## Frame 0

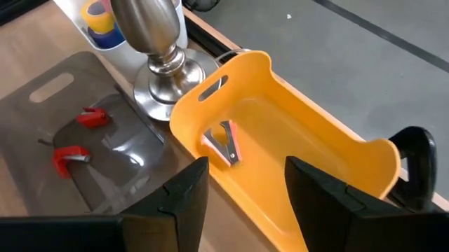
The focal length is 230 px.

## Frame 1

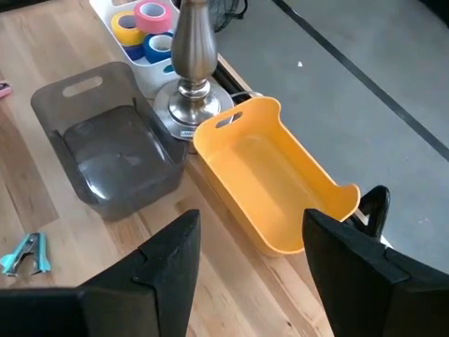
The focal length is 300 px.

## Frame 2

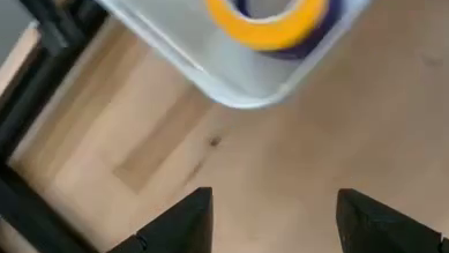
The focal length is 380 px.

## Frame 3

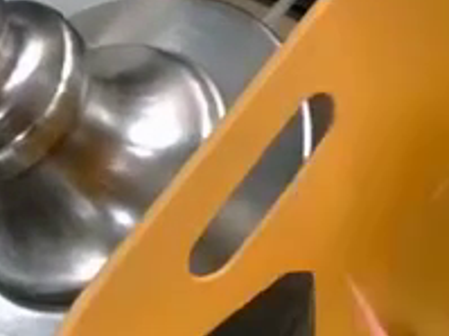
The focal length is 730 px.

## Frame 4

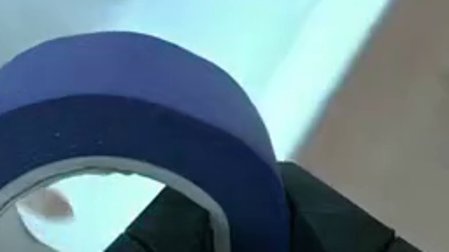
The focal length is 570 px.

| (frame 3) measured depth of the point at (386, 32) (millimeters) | 153 |
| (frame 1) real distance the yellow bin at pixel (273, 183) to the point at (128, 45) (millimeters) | 343 |
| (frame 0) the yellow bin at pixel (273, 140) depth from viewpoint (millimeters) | 299 |
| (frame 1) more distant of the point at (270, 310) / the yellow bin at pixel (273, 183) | yellow bin at pixel (273, 183) |
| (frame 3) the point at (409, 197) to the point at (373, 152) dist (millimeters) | 22 |
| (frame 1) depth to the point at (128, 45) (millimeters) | 525 |
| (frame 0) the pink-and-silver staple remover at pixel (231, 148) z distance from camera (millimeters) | 286 |
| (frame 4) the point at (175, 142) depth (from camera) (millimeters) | 78 |
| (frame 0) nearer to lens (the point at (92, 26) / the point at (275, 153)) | point at (275, 153) |
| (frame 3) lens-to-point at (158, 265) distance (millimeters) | 145 |
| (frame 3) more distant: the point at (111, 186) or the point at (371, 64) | point at (111, 186) |
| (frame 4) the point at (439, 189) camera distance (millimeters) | 216 |
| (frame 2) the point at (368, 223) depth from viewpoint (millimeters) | 80 |
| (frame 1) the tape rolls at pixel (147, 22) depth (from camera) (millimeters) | 498 |
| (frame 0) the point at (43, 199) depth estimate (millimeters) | 294 |
